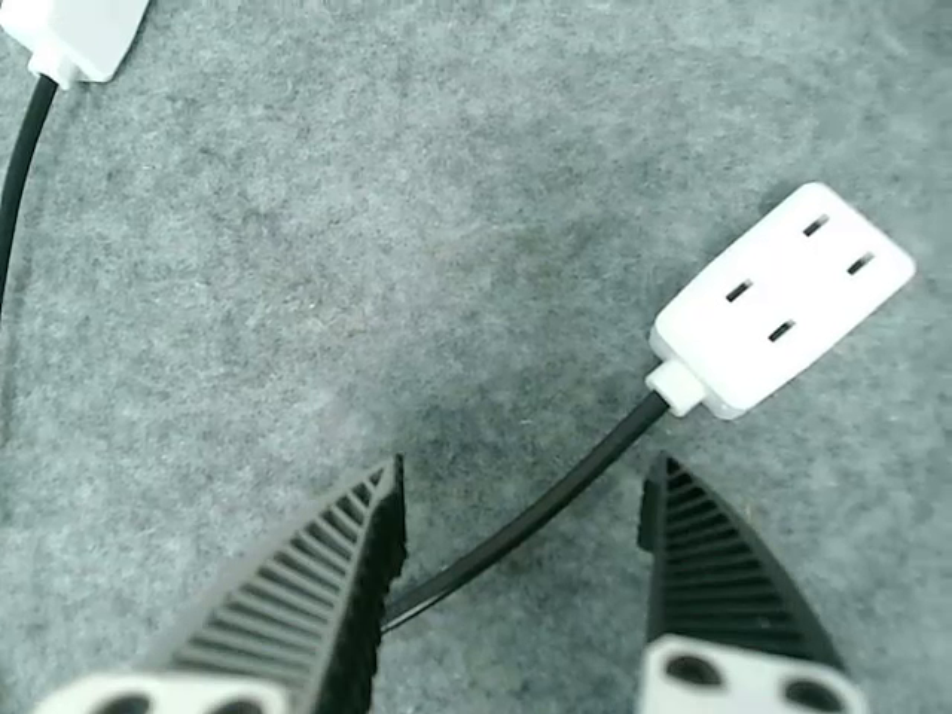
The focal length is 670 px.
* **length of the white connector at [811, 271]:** 57 mm
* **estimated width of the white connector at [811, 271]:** 30 mm
